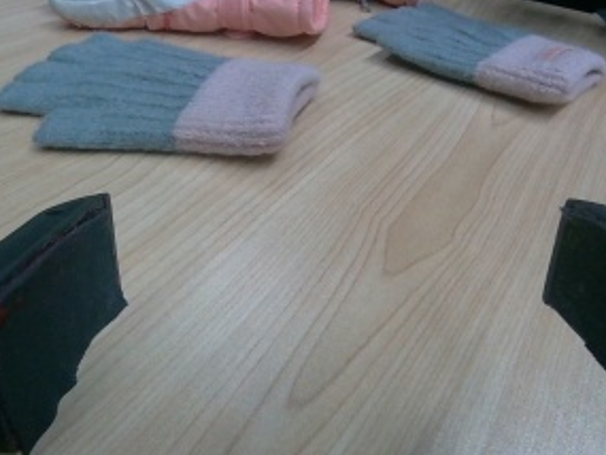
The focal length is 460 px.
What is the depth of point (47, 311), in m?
0.070
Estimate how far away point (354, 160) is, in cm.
21.6
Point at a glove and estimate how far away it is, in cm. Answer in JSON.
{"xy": [487, 56], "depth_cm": 27.8}
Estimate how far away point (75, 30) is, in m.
0.320
